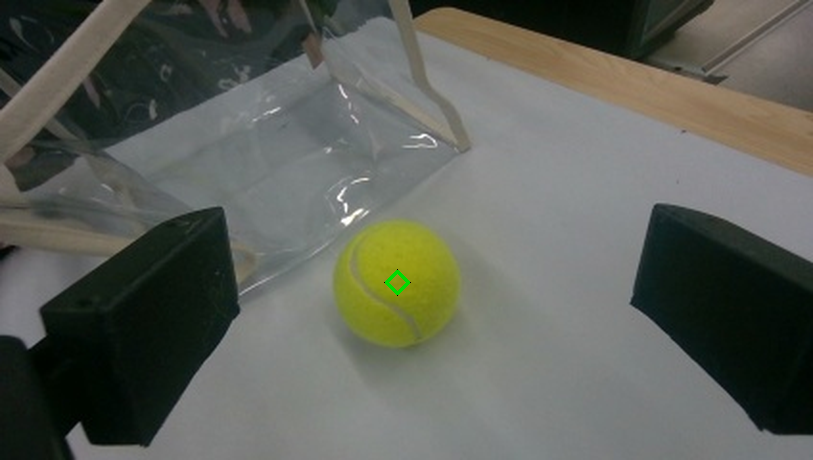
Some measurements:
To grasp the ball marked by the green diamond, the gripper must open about 2.4 inches.
